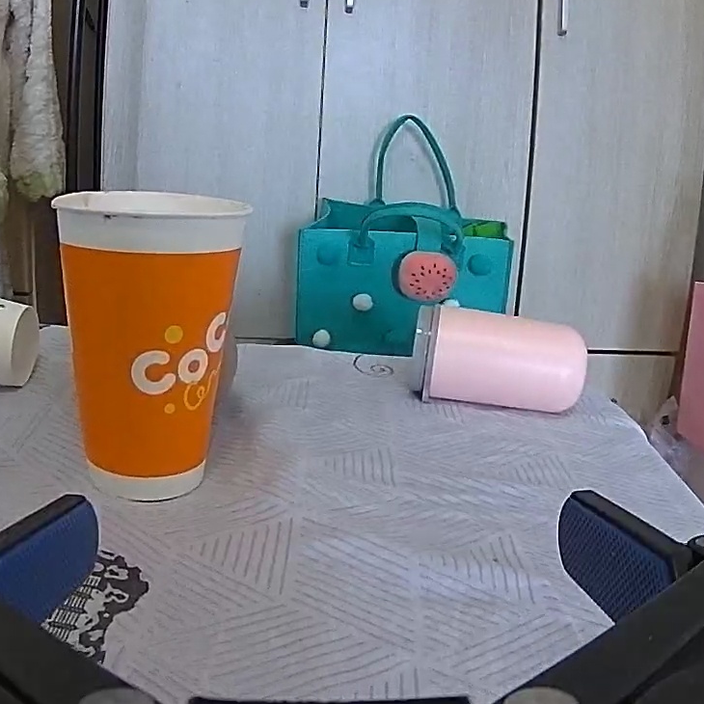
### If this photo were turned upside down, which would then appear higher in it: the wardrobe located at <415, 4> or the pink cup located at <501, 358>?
the pink cup

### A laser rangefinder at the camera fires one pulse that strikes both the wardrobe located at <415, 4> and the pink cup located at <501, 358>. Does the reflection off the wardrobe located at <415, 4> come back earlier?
no

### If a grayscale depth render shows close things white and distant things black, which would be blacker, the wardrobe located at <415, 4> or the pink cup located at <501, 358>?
the wardrobe

